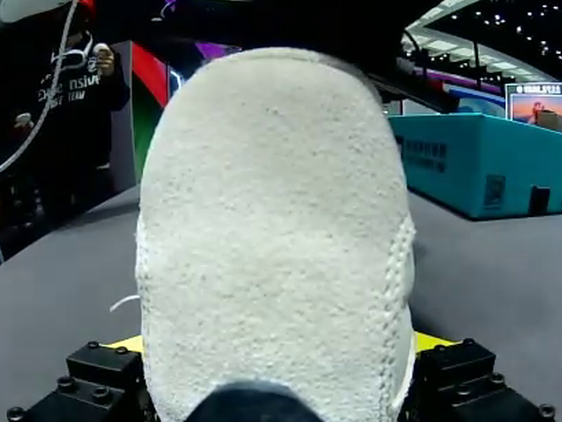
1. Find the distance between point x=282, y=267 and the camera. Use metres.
0.056
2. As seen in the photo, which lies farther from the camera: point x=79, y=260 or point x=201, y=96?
point x=79, y=260
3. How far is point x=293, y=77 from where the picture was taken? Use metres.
0.063
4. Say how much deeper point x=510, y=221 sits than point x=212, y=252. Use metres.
0.260
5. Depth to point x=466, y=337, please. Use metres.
0.134
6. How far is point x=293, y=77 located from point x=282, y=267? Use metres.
0.042
